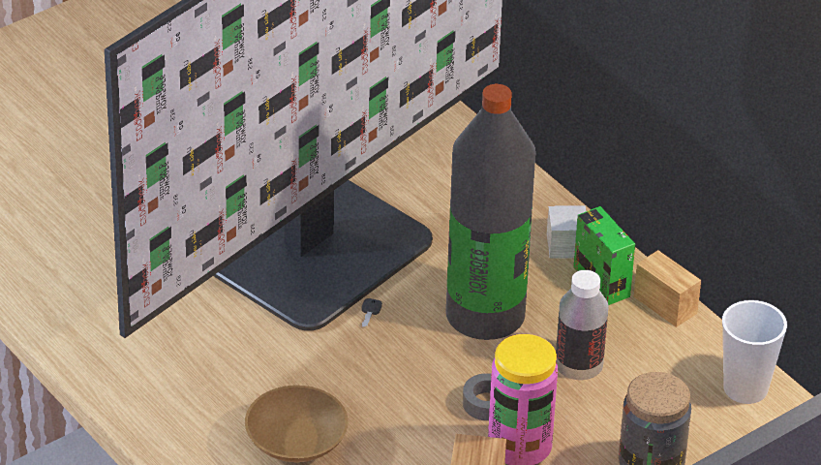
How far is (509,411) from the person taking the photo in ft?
10.415

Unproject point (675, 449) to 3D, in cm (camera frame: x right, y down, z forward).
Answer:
(27.3, 22.4, 318.6)

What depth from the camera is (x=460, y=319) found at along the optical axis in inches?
132.67

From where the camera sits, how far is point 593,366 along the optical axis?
3324 mm

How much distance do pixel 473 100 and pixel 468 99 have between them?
0.047ft

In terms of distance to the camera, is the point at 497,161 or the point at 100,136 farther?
the point at 100,136

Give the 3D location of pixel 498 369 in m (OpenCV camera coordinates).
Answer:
(0.090, 0.140, 3.159)

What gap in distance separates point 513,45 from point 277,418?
1.021m

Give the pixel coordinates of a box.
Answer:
(605, 253)

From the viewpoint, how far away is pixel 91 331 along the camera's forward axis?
3371 mm

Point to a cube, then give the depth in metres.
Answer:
(562, 230), 3.452 metres

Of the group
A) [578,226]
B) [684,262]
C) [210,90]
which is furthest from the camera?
[684,262]

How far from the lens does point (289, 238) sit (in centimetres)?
345.0

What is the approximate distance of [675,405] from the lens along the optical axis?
3.159 metres

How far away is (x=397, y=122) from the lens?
3.462 m

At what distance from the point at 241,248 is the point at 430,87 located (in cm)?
31.2

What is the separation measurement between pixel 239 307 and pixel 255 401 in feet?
0.588

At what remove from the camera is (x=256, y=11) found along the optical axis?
314.5 centimetres

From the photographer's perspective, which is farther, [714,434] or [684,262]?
[684,262]
